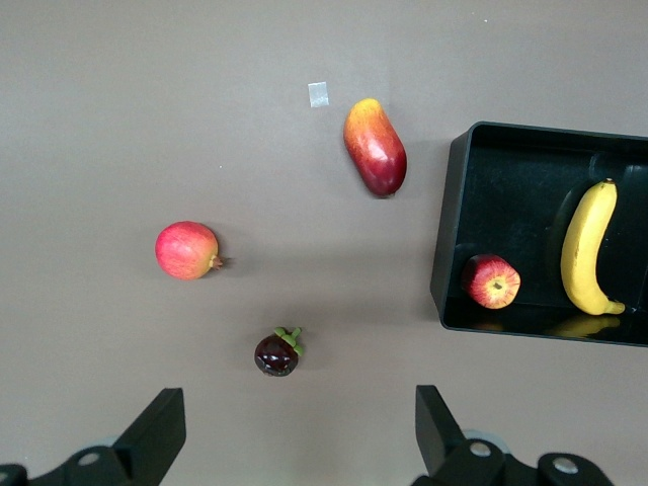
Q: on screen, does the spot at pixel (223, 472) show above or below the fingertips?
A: below
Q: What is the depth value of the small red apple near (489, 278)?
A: 0.491 metres
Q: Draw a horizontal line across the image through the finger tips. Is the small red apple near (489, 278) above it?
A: yes
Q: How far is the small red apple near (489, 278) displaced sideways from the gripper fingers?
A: 0.213 metres right
